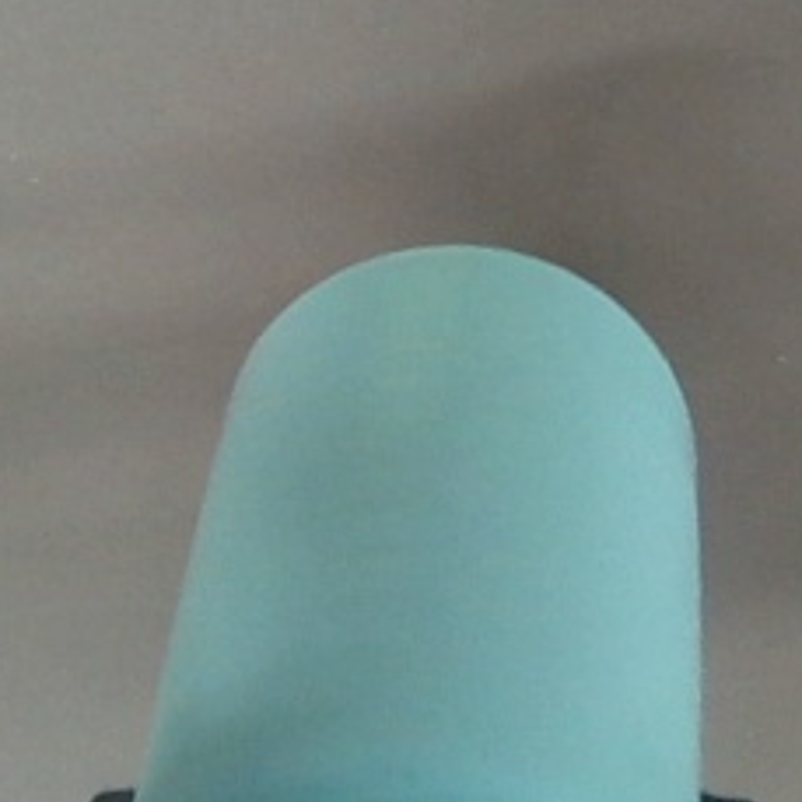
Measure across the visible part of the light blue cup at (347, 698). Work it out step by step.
Physical size ≈ 5.7 cm
Edges: (158, 693), (697, 710)
Apparent size = sqrt((697 - 158)^2 + (710 - 693)^2) = 539 px
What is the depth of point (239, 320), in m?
0.348
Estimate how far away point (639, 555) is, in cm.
15.6
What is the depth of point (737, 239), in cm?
33.2
